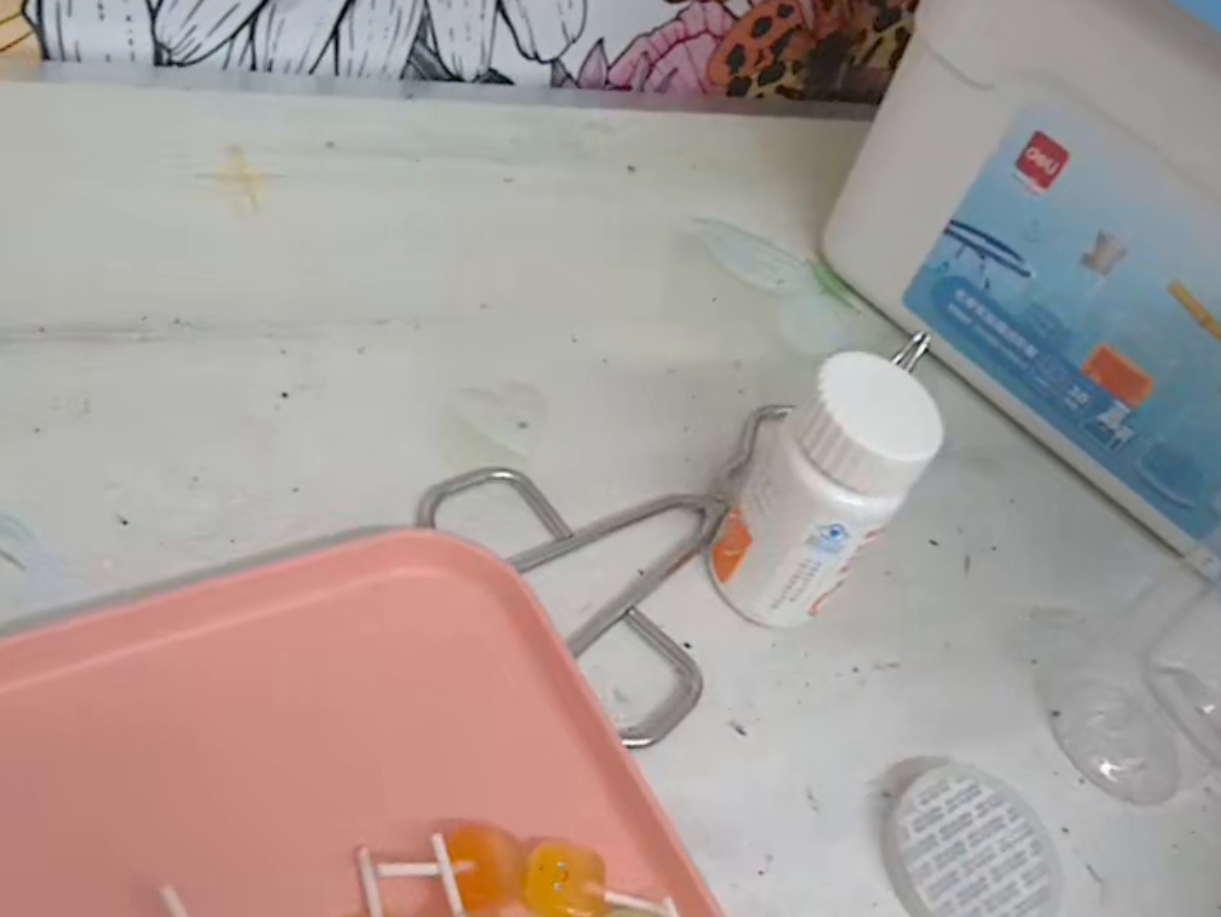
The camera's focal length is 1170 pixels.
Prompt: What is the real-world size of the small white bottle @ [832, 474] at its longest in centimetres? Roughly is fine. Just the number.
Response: 9

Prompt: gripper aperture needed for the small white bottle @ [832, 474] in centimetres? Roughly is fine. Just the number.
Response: 4

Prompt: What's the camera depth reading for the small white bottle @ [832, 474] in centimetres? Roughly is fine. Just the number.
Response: 35

